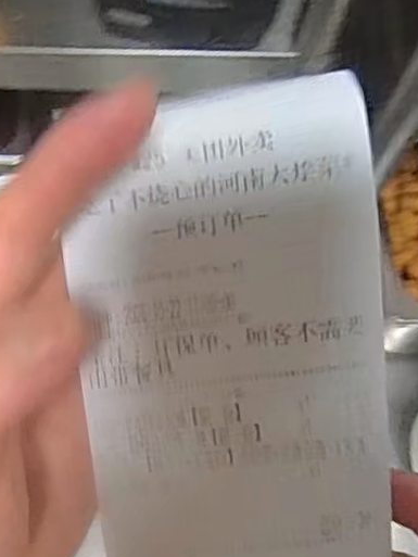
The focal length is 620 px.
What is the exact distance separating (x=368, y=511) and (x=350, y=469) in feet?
0.04

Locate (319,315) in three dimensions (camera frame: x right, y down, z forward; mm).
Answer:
(27, 10, 161)

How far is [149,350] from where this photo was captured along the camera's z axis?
0.526 ft

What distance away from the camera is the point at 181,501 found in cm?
15.8

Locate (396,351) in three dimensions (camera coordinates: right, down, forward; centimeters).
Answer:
(20.8, 8.8, 74.4)

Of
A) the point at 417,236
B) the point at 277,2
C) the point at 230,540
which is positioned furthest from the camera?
the point at 417,236

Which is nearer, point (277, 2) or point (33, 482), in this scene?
point (33, 482)

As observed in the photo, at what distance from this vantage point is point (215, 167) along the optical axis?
0.547 feet

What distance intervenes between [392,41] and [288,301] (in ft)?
1.93

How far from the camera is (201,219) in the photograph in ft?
0.54

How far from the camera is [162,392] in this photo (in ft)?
0.52

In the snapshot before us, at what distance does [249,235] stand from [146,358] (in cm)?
4.0

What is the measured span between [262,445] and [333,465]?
0.02 metres

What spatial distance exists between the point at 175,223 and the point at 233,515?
7.7 centimetres

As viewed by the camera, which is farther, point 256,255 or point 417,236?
point 417,236

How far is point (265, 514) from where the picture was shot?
0.16 meters

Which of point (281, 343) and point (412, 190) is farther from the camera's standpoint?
point (412, 190)

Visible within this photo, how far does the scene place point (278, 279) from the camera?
0.16 m

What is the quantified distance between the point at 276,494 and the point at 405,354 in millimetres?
627

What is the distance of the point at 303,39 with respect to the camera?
1.796 ft

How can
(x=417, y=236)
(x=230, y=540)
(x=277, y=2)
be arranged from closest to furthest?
(x=230, y=540) < (x=277, y=2) < (x=417, y=236)

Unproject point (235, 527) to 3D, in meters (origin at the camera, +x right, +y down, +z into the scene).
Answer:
(0.007, 0.066, 0.159)

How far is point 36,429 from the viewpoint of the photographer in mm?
173
